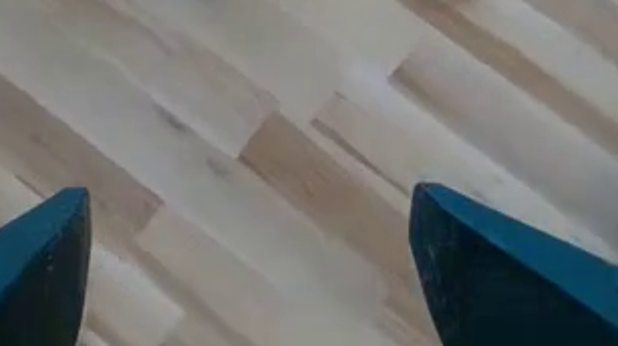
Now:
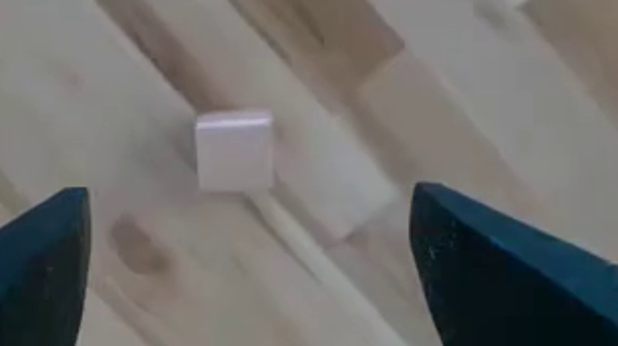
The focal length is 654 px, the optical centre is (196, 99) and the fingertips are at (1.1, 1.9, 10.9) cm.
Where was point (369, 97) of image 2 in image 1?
[145, 243]
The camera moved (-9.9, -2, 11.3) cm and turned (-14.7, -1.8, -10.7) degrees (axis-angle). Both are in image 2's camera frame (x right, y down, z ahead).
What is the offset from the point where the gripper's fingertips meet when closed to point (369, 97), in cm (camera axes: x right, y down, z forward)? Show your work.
In image 1: (145, 243)
Lens distortion: small
Corrected for the turn = (145, 243) rotated by (14.7, 1.8, 10.7) degrees = (157, 64)
Parallax in x = 157 - 369 = -212 px
Pixels from centre = 157 - 196 = -39 px
Depth = (focal length * move right - pixels from centre * move ahead) / parallax = (654 * (-9.9) - (-39) * 11.3) / (-212) = (-6474.6 - (-440.7)) / (-212) = -6033.9 / (-212) = 28.5 cm
Right of the camera = (x - centre x) * depth / focal length = (369 - 196) * 28.5 / 654 = 7.5 cm
Down from the camera = (y - centre y) * depth / focal length = (97 - 99) * 28.5 / 654 = -0.1 cm
From the fingertips = (right, down, depth) - fingertips = (7.5, -0.1, 28.5) - (1.1, 1.9, 10.9) = (6.4, -2.0, 17.6) cm
Between the fingers? no
